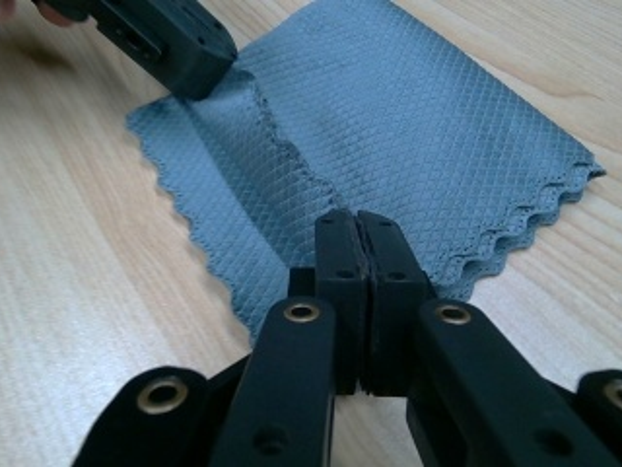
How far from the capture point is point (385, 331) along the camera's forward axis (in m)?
0.075

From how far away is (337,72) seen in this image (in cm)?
16.1

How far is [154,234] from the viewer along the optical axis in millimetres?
133

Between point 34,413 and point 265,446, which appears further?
point 34,413

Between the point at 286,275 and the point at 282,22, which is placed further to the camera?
the point at 282,22

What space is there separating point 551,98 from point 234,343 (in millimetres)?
147

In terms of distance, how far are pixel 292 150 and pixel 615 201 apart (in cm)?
10.5

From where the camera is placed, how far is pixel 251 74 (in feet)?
0.527

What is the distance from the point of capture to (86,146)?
15.5 centimetres

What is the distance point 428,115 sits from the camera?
140 millimetres

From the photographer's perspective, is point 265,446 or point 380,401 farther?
point 380,401

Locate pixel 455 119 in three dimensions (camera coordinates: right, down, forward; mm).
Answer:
(47, -37, 137)

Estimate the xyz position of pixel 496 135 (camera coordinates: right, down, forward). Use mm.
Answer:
(59, -31, 132)

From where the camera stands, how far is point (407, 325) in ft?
0.246

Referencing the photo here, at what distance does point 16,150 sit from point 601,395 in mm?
184

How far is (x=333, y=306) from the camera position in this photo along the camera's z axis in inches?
3.00

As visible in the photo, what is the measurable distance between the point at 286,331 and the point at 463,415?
2.7 centimetres

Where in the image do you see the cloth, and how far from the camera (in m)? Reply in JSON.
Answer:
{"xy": [413, 107], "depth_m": 0.143}
